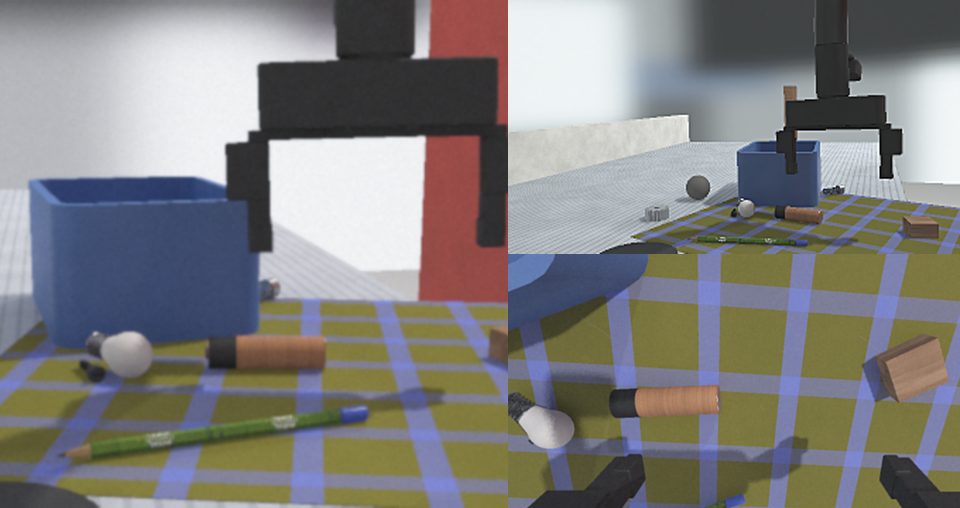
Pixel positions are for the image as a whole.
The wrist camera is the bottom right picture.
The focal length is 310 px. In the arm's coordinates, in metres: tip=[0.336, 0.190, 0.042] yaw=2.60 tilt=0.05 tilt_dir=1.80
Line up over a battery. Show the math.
Battery: pixel (665, 401)
Spot straight below the gripper: (759, 411)
Error right in the image ≈ -0.056 m
Error up in the image ≈ 0.014 m
Image right, in the arm's axes = (cos(yaw), sin(yaw)) = (cos(2.60), sin(2.60)) = (-0.857, 0.516)
Image up, in the arm's axes = (-sin(yaw), cos(yaw)) = (-0.516, -0.857)
Move = error right · image right + error up · image up = -0.056 · (-0.857, 0.516) + 0.014 · (-0.516, -0.857) = (0.041, -0.041) m
New position = tip + move = (0.336, 0.190) + (0.041, -0.041) = (0.377, 0.149) m
Distance to move = √(0.041² + (-0.041)²) = 0.058 m
Lined up before moving (within 0.02 m)? 0.058 ≥ 0.02, so no
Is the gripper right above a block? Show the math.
Block: pixel (912, 367)
Spot straight below the gripper: (759, 411)
Error right in the image ≈ 0.091 m
Error up in the image ≈ 0.034 m
Image right, in the arm's axes = (cos(yaw), sin(yaw)) = (cos(2.60), sin(2.60)) = (-0.857, 0.516)
Image up, in the arm's axes = (-sin(yaw), cos(yaw)) = (-0.516, -0.857)
Move = error right · image right + error up · image up = 0.091 · (-0.857, 0.516) + 0.034 · (-0.516, -0.857) = (-0.096, 0.018) m
New position = tip + move = (0.336, 0.190) + (-0.096, 0.018) = (0.240, 0.208) m
Distance to move = √((-0.096)² + 0.018²) = 0.098 m
Lined up (within 0.02 m)? 0.098 ≥ 0.02, so no
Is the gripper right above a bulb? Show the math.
Bulb: pixel (538, 421)
Spot straight below the gripper: (759, 411)
Error right in the image ≈ -0.131 m
Error up in the image ≈ 0.003 m
Image right, in the arm's axes = (cos(yaw), sin(yaw)) = (cos(2.60), sin(2.60)) = (-0.857, 0.516)
Image up, in the arm's axes = (-sin(yaw), cos(yaw)) = (-0.516, -0.857)
Move = error right · image right + error up · image up = -0.131 · (-0.857, 0.516) + 0.003 · (-0.516, -0.857) = (0.111, -0.070) m
New position = tip + move = (0.336, 0.190) + (0.111, -0.070) = (0.447, 0.120) m
Distance to move = √(0.111² + (-0.070)²) = 0.131 m
Lined up (within 0.02 m)? 0.131 ≥ 0.02, so no
